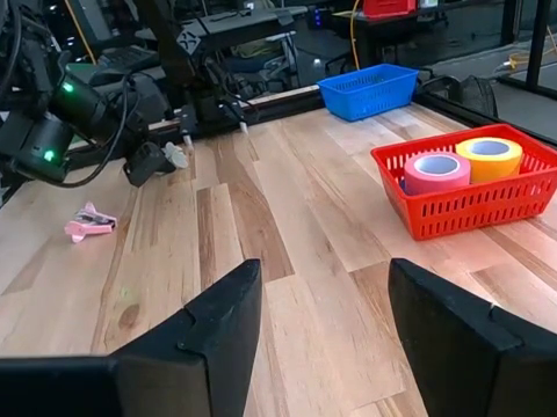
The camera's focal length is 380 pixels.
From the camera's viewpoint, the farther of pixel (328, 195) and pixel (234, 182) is pixel (234, 182).
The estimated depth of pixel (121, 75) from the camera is 106.7 centimetres.
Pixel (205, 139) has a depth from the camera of 72.0 centimetres.
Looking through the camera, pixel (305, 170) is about 52.3 centimetres away.
